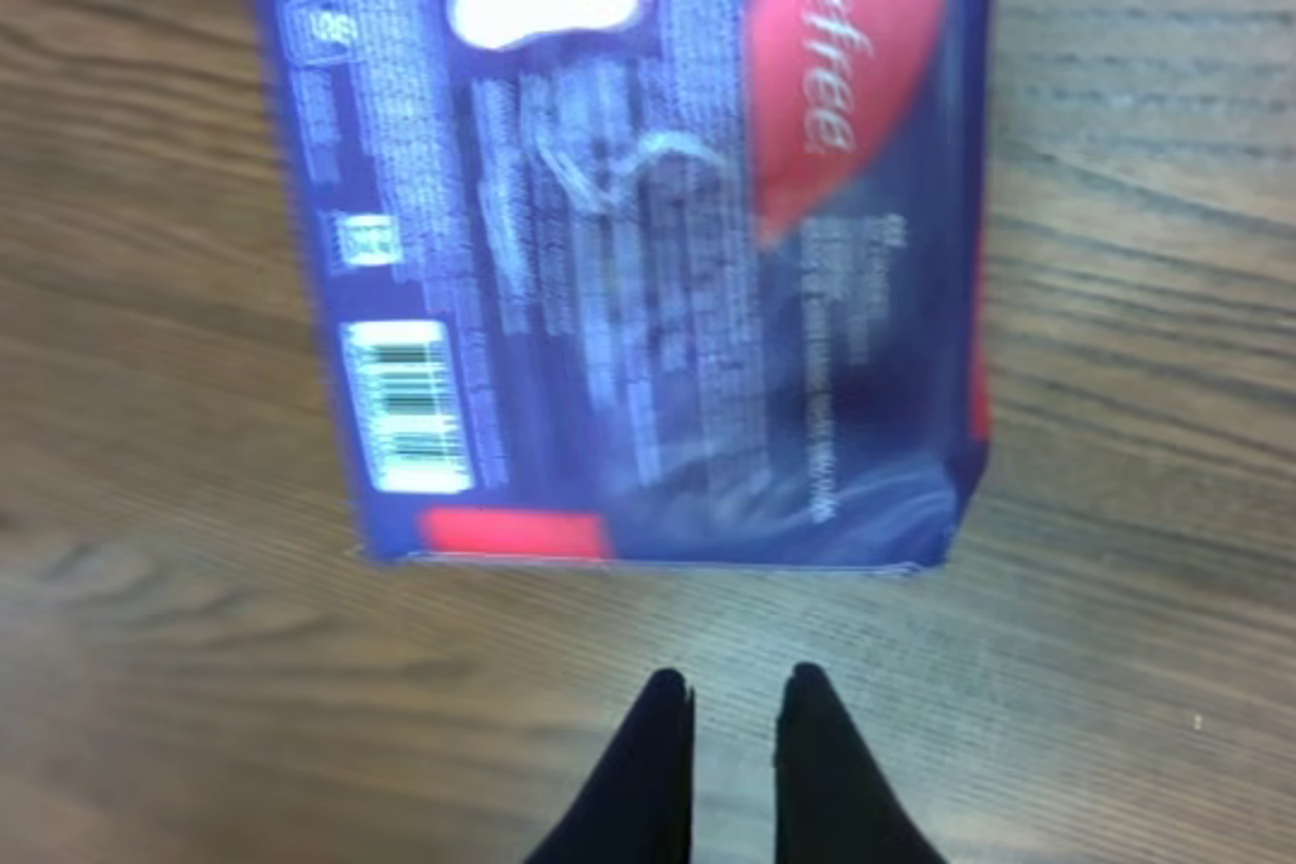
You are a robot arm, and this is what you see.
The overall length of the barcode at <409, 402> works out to 3.2 centimeters.
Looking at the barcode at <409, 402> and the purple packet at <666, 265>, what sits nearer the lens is the purple packet.
